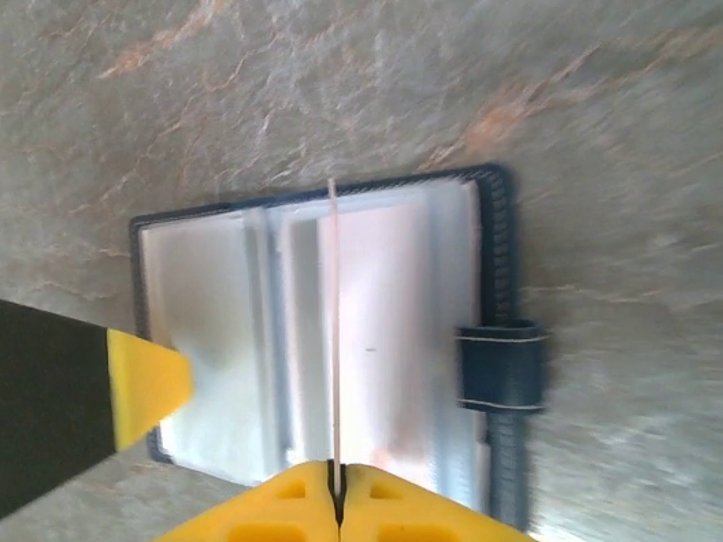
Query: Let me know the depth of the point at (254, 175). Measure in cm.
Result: 19.2 centimetres
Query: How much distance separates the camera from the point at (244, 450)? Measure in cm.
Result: 18.5 centimetres
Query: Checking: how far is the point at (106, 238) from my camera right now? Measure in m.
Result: 0.242 metres
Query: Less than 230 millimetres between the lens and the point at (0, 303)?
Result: yes
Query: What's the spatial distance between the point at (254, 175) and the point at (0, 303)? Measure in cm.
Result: 9.0 centimetres
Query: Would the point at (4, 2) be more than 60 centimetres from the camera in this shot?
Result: no
